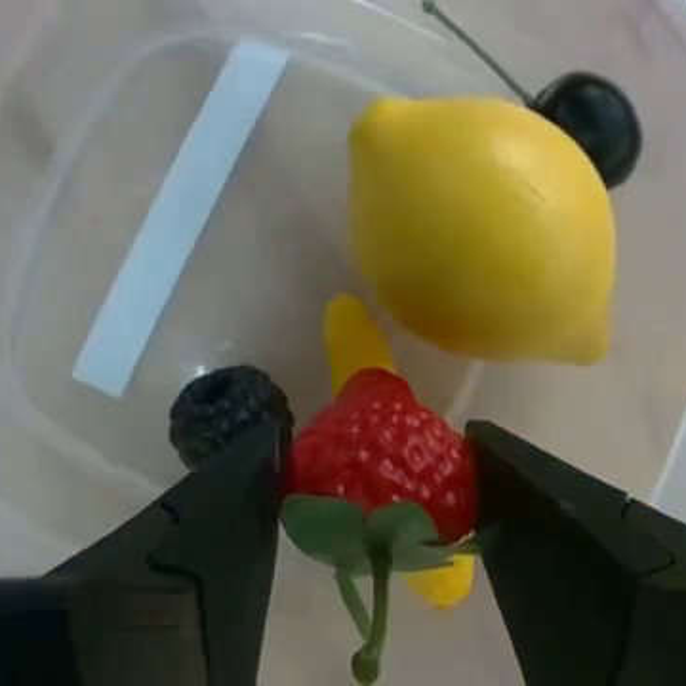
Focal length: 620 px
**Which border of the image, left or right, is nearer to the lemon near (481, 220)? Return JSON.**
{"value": "right"}

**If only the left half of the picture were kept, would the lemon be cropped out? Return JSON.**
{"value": "yes"}

